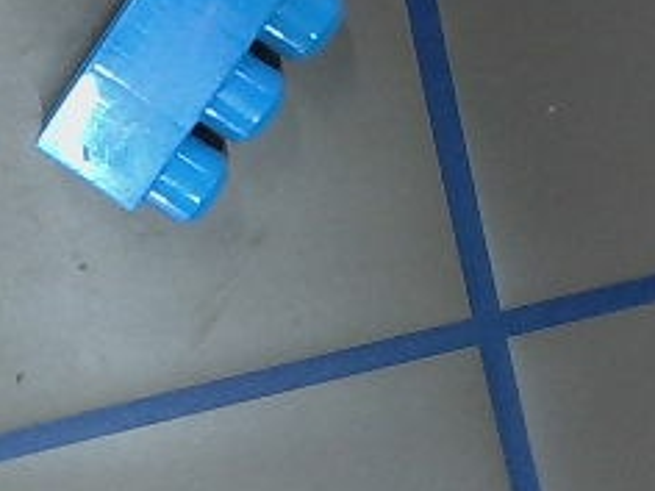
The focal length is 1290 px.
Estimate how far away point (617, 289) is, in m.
0.435
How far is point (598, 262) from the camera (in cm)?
43.3
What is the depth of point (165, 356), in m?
0.432
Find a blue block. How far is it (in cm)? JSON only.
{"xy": [176, 70], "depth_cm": 38.4}
